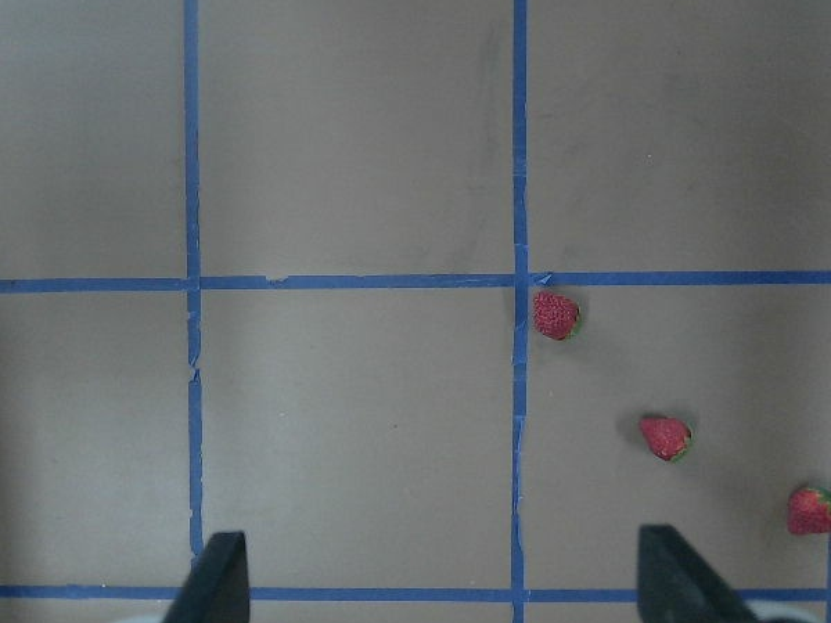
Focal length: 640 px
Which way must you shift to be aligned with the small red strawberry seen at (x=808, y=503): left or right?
right
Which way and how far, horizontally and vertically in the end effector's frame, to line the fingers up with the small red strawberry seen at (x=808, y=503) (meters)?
right by 0.288, then down by 0.112
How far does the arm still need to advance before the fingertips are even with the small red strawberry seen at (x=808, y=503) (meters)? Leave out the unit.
0.296
